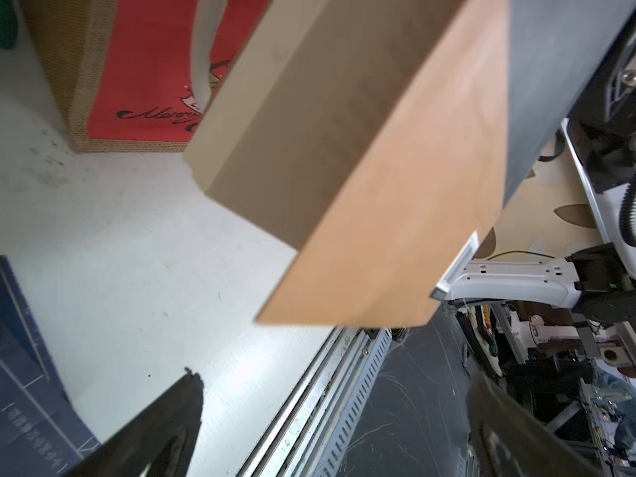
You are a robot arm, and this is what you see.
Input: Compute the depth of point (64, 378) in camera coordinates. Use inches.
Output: 9.4
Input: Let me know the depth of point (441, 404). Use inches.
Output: 24.5
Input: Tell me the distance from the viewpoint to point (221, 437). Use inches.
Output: 11.9
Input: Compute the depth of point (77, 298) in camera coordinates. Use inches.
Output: 10.1
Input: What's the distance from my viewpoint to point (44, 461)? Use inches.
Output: 6.5
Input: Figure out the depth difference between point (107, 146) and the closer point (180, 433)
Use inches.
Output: 8.6
